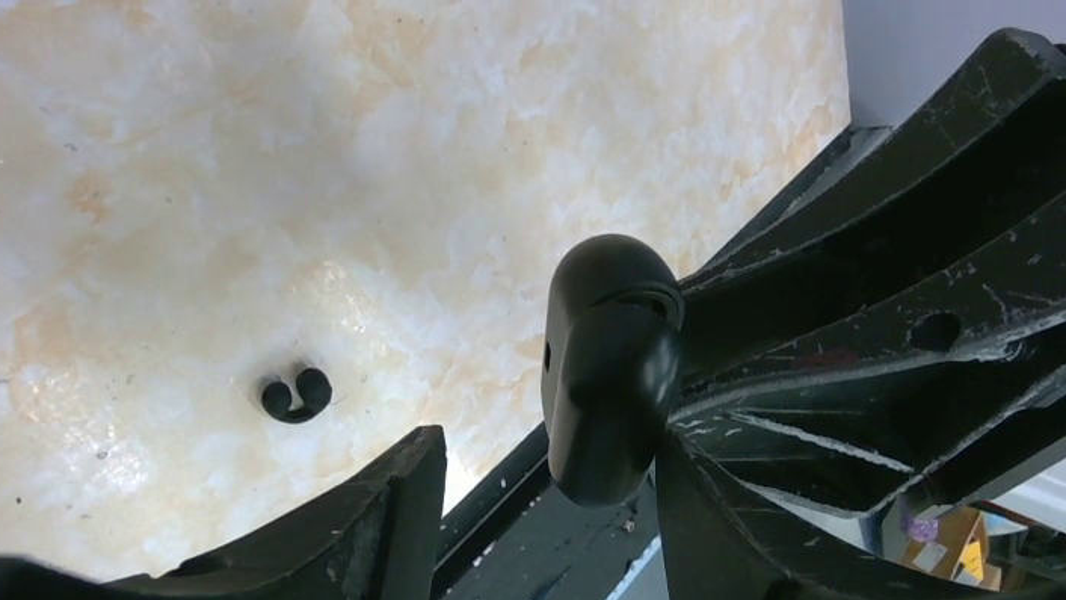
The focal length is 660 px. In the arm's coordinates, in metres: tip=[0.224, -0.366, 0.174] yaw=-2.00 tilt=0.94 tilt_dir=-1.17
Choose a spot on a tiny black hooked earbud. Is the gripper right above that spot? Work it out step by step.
Tiny black hooked earbud: pixel (314, 384)
Going straight down, the gripper lands at: (545, 447)
Error right in the image: about 0.009 m (measured parallel to the ground, though from here the point appears left of the landing spot)
Error up in the image: about -0.017 m (measured parallel to the ground, though from here the point appears above the landing spot)
Image right, in the arm's axes = (cos(yaw), sin(yaw)) = (cos(-2.00), sin(-2.00)) = (-0.416, -0.909)
Image up, in the arm's axes = (-sin(yaw), cos(yaw)) = (0.909, -0.416)
Move = error right * image right + error up * image up = 0.009 * (-0.416, -0.909) + (-0.017) * (0.909, -0.416) = (-0.019, -0.001) m
New position = tip + move = (0.224, -0.366) + (-0.019, -0.001) = (0.205, -0.367) m
Length of the move = sqrt((-0.019)^2 + (-0.001)^2) = 0.019 m
Lined up (within 0.02 m)? 0.019 < 0.02, so yes
